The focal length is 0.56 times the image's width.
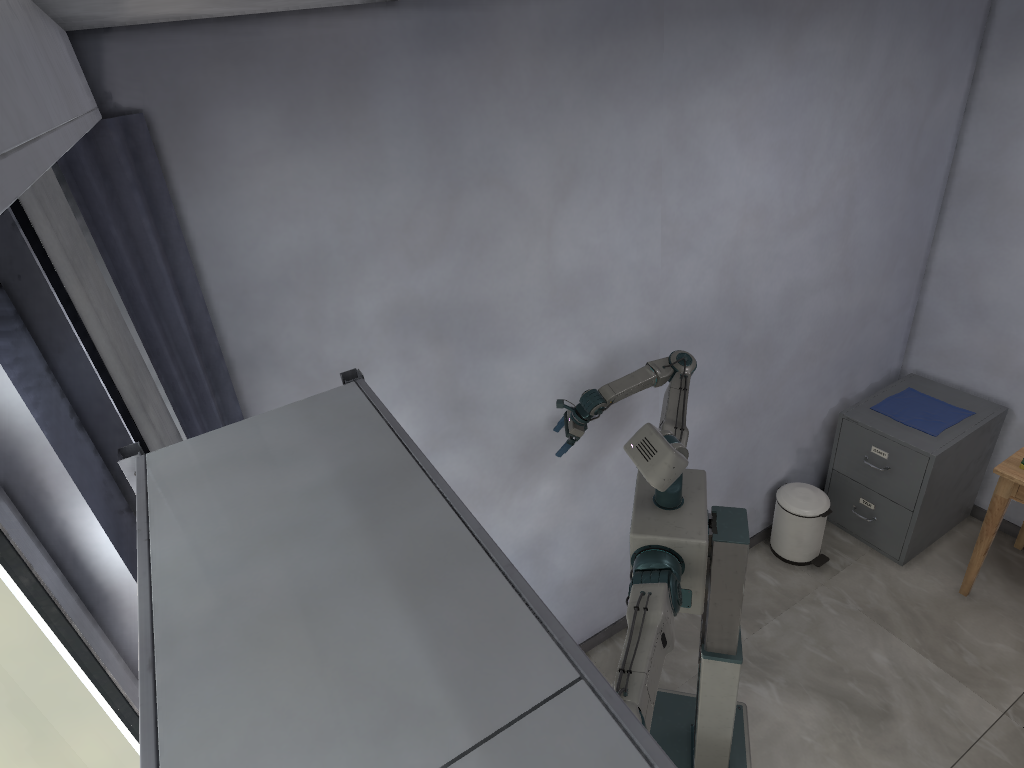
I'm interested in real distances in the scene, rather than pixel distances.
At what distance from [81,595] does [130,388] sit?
0.514 meters

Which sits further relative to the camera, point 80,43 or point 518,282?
point 518,282

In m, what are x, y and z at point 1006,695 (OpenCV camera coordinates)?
(2.032, 1.280, 2.427)

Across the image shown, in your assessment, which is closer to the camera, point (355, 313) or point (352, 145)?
point (352, 145)

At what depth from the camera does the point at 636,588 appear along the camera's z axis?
139.2 centimetres

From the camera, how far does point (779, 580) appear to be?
3039mm

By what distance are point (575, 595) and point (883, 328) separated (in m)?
2.099

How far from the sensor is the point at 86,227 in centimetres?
122.9

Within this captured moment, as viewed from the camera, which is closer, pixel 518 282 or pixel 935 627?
pixel 518 282

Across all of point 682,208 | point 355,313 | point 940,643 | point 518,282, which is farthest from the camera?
point 940,643

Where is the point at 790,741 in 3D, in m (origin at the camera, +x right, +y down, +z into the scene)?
(1.117, 1.434, 2.369)

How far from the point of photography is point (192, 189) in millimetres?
1297

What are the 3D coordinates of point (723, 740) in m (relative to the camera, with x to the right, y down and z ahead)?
(0.692, 1.166, 1.933)

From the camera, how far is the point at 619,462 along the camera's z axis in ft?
7.882

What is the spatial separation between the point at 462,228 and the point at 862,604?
2666 mm

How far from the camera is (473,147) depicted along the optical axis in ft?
5.188

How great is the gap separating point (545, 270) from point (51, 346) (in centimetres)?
127.3

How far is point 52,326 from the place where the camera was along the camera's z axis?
126.6cm

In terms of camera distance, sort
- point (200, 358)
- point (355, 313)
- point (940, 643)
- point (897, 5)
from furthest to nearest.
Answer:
point (940, 643) → point (897, 5) → point (355, 313) → point (200, 358)

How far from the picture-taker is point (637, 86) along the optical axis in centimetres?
176.3

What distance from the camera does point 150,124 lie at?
1.216 meters

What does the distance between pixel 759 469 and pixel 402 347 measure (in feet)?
6.859

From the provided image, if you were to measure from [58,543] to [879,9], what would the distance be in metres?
2.972
